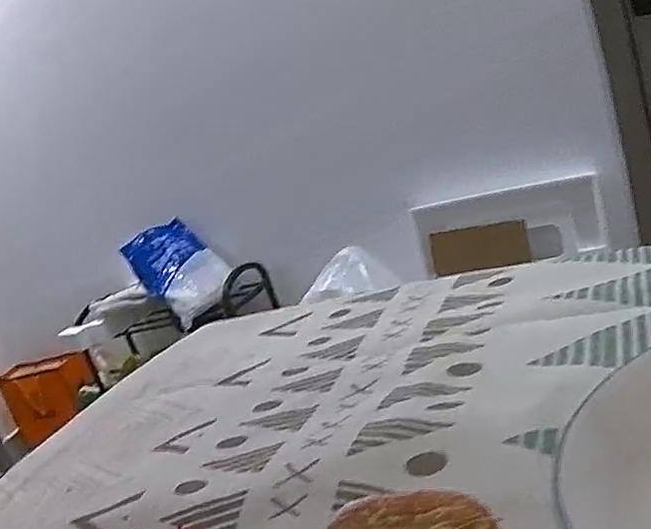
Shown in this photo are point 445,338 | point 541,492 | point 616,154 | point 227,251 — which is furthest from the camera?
point 227,251

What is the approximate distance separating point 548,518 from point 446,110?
158.5 centimetres

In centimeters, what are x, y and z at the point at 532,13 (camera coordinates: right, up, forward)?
(44.1, 58.6, 159.3)

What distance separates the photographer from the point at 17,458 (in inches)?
107.17

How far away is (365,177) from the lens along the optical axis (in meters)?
1.90

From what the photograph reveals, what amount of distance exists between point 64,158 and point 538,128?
1475 mm

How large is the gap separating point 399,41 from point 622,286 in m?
1.43

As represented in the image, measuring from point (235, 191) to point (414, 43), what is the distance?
0.65 meters

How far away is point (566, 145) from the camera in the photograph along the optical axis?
165.7 cm

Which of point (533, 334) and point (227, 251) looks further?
point (227, 251)

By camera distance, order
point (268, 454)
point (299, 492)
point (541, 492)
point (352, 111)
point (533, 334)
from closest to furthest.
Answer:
1. point (541, 492)
2. point (299, 492)
3. point (268, 454)
4. point (533, 334)
5. point (352, 111)

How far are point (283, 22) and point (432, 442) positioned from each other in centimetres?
169.5

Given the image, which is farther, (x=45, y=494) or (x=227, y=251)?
(x=227, y=251)

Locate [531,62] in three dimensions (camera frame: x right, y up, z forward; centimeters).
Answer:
(45.1, 47.7, 163.1)

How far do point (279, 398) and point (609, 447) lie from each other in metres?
0.25

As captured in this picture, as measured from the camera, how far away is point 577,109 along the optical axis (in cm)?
161.9

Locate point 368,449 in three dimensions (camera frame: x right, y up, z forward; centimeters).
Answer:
(1.9, -8.5, 33.6)

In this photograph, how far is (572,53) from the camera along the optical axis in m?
1.58

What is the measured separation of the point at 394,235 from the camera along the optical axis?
1.92 meters

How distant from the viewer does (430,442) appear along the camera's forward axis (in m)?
0.33

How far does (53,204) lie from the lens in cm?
238.0

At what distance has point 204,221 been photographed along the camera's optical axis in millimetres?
2149
